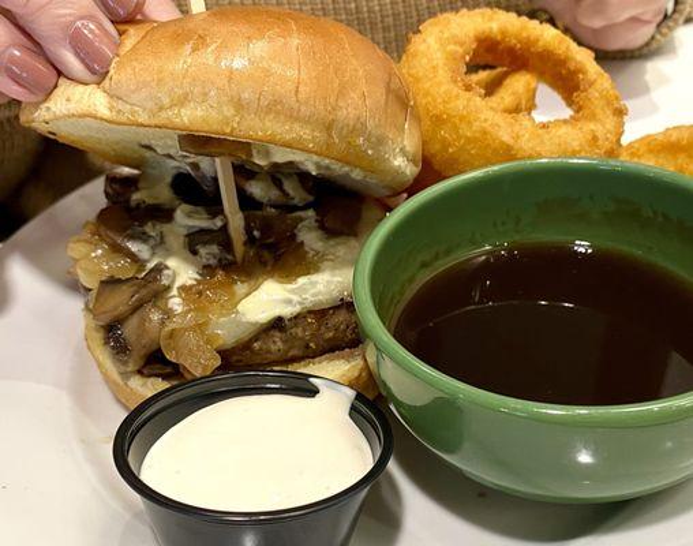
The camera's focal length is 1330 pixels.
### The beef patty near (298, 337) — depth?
Looking through the camera, the beef patty near (298, 337) is about 34.9 centimetres away.

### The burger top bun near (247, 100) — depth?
Looking through the camera, the burger top bun near (247, 100) is about 31.3 centimetres away.

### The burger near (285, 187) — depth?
Looking through the camera, the burger near (285, 187) is about 36.9 centimetres away.

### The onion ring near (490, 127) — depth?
Looking through the camera, the onion ring near (490, 127) is about 38.2 centimetres away.

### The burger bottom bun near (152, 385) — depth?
Looking through the camera, the burger bottom bun near (152, 385) is about 34.9 centimetres away.

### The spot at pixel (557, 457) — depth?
Looking through the camera, the spot at pixel (557, 457) is about 28.7 centimetres away.

